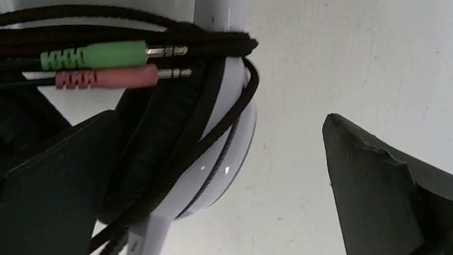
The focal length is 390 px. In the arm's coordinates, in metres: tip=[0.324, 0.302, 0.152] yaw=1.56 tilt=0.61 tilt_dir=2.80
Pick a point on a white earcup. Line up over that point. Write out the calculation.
White earcup: at (222, 154)
Where the gripper would land: (216, 115)
Offset right in the picture ≈ 0.002 m
Offset up in the picture ≈ -0.018 m
Picture right, in the arm's axes = (cos(yaw), sin(yaw)) = (cos(1.56), sin(1.56)) = (0.011, 1.000)
Picture up, in the arm's axes = (-sin(yaw), cos(yaw)) = (-1.000, 0.011)
Move = offset right × picture right + offset up × picture up = 0.002 × (0.011, 1.000) + (-0.018) × (-1.000, 0.011) = (0.018, 0.002) m
Goal = tip + move = (0.324, 0.302) + (0.018, 0.002) = (0.342, 0.304) m
Distance to move = √(0.018² + 0.002²) = 0.018 m
Lined up already (within 0.02 m)? 0.018 < 0.02, so yes
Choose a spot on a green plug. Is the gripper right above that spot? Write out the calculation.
Green plug: at (103, 55)
Where the gripper would land: (216, 115)
Offset right in the picture ≈ -0.041 m
Offset up in the picture ≈ 0.027 m
Picture right, in the arm's axes = (cos(yaw), sin(yaw)) = (cos(1.56), sin(1.56)) = (0.011, 1.000)
Picture up, in the arm's axes = (-sin(yaw), cos(yaw)) = (-1.000, 0.011)
Move = offset right × picture right + offset up × picture up = -0.041 × (0.011, 1.000) + 0.027 × (-1.000, 0.011) = (-0.027, -0.041) m
Goal = tip + move = (0.324, 0.302) + (-0.027, -0.041) = (0.297, 0.261) m
Distance to move = √((-0.027)² + (-0.041)²) = 0.049 m
Lined up (within 0.02 m)? 0.049 ≥ 0.02, so no
